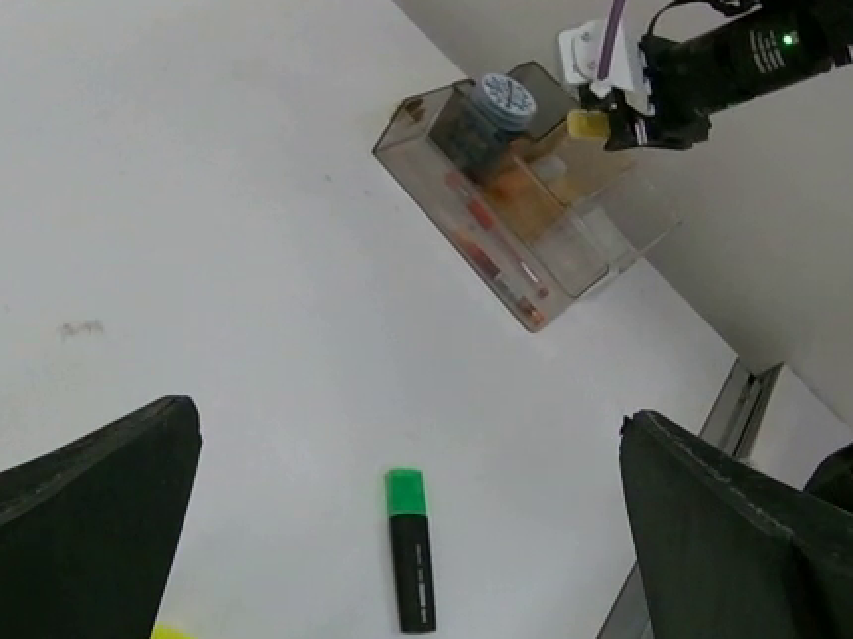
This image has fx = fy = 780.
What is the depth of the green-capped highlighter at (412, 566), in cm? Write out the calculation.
Real size ≈ 10.5 cm
Edges: (403, 470), (419, 634)
Size in the image = sqrt((419 - 403)^2 + (634 - 470)^2) = 165 px
Distance from the camera = focal length * real size / size in the image = 780 * 10.5 / 165 = 49.6 cm
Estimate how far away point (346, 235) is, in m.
0.639
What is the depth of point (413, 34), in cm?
86.6
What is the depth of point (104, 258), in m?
0.509
